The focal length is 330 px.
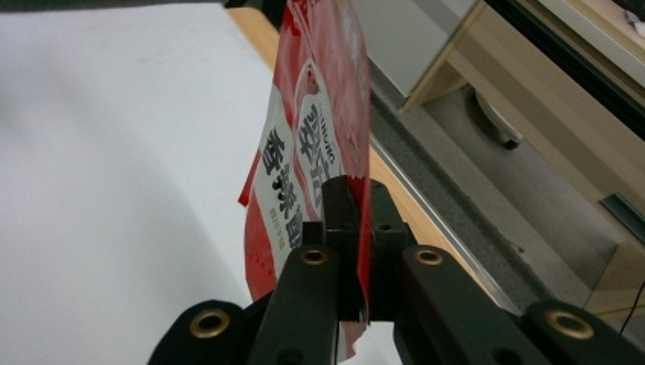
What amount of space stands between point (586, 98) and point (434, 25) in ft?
2.000

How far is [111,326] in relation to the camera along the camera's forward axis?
29.6 centimetres

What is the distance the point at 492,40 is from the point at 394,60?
1.416 feet

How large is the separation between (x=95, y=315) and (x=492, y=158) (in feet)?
5.696

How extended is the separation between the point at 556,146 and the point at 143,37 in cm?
132.3

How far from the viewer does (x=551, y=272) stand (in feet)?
4.496

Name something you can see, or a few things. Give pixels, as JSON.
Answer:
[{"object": "bag", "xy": [317, 152]}]

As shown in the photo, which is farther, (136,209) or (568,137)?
(568,137)

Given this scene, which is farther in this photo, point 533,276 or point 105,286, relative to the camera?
point 533,276

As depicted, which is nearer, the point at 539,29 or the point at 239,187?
the point at 239,187

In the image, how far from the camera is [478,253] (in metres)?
1.304

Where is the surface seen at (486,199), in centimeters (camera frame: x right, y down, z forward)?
(73.6, 8.1, 147.7)

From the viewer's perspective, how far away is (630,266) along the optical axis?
4.516 feet

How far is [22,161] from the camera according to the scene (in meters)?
0.348

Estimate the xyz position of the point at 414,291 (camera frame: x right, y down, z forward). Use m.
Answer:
(0.018, 0.021, 0.065)

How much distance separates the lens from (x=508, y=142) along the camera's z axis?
68.66 inches

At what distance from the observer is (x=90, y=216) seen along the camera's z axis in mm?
341

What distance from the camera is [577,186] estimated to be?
3.899 feet
